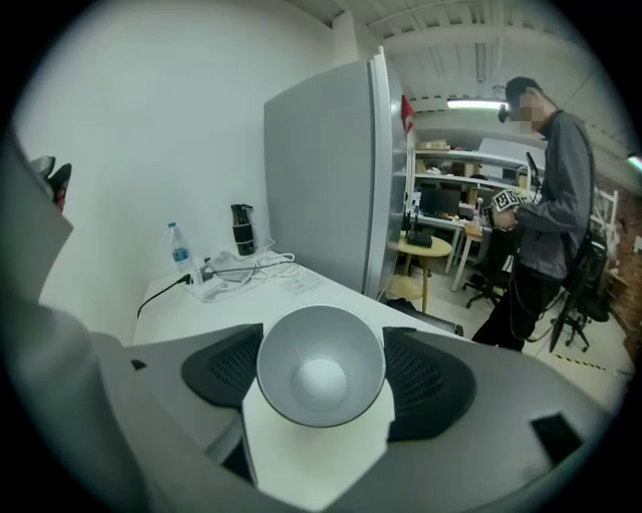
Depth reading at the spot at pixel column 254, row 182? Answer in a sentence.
The depth is 71 centimetres.
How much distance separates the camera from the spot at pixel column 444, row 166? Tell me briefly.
About 229 centimetres from the camera.
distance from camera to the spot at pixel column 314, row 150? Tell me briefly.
About 47 centimetres.
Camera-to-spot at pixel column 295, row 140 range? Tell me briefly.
Depth: 50 centimetres.
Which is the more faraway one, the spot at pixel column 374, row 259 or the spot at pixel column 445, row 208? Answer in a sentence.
The spot at pixel column 445, row 208 is farther.
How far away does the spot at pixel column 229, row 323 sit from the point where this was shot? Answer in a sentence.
That's 32 centimetres.
